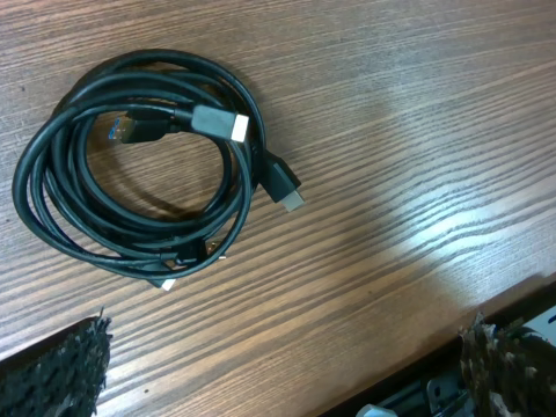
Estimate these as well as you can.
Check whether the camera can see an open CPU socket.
No
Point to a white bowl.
I can't find the white bowl in this picture.
